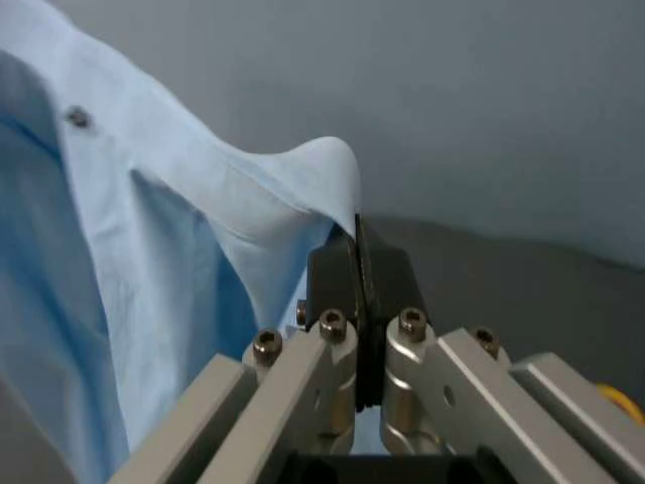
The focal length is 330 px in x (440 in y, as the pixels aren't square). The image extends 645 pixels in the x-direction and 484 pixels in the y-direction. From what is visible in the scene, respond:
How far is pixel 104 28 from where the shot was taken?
0.58 metres

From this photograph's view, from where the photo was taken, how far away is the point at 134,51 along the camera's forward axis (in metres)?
0.59
